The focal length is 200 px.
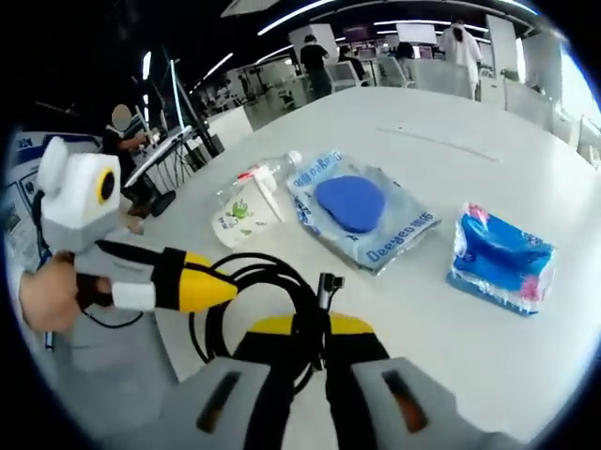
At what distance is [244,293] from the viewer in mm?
207

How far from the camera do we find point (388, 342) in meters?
0.134

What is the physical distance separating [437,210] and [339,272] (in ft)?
0.476

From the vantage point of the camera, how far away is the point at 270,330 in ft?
0.266

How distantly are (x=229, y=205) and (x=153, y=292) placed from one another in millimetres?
153

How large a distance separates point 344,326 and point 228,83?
5.849 m

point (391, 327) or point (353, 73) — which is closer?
point (391, 327)

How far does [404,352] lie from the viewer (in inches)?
4.86

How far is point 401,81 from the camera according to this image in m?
1.689

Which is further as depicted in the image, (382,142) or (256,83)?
(256,83)

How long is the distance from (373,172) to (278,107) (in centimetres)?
486.2

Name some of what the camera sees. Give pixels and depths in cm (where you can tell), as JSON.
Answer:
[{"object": "blue tissue pack", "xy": [500, 255]}, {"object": "pouch", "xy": [385, 242], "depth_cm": 18.9}]

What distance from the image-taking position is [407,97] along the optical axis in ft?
1.882

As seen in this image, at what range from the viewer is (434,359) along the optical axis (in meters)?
0.109

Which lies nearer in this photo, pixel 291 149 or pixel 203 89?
pixel 291 149

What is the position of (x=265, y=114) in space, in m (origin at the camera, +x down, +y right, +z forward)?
(-2.664, -1.023, 4.024)

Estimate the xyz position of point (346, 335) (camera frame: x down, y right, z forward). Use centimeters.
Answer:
(4.9, 1.7, 7.9)

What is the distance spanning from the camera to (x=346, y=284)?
7.22 inches
